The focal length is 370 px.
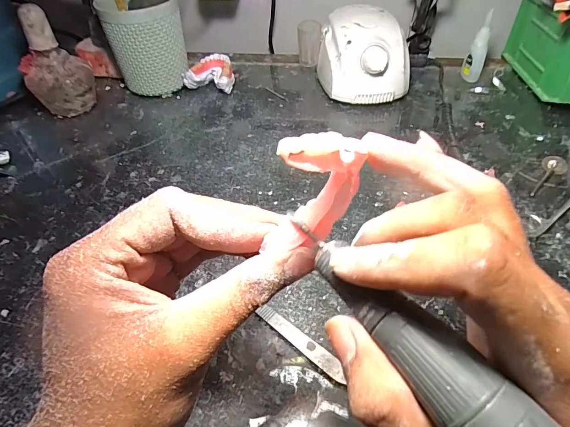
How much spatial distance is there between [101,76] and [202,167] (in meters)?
0.260

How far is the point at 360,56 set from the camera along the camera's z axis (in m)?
0.432

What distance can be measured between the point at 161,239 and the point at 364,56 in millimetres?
372

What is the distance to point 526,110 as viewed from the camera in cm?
45.1

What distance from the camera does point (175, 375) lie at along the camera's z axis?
0.439 feet

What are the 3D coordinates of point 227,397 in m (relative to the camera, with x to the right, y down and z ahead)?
(-0.037, 0.117, 0.233)

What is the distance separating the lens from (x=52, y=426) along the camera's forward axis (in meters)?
0.136

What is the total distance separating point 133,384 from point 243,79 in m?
0.466

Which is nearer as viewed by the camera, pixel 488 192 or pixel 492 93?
pixel 488 192

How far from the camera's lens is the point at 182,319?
0.140 metres

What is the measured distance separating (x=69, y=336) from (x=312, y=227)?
10.2 cm

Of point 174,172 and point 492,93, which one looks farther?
point 492,93

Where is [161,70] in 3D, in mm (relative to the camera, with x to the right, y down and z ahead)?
(-156, -180, 464)

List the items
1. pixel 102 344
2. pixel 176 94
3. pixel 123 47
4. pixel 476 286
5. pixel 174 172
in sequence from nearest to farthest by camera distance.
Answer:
1. pixel 476 286
2. pixel 102 344
3. pixel 174 172
4. pixel 123 47
5. pixel 176 94

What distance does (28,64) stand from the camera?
0.417 meters

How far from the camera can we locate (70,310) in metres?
0.133

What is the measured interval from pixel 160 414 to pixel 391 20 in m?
0.482

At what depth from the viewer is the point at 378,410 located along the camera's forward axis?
0.117m

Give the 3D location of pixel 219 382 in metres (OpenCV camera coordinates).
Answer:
(-0.043, 0.110, 0.238)

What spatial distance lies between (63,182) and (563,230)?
0.475 m

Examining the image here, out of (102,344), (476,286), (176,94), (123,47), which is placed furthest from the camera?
(176,94)

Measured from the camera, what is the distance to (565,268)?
0.293 metres
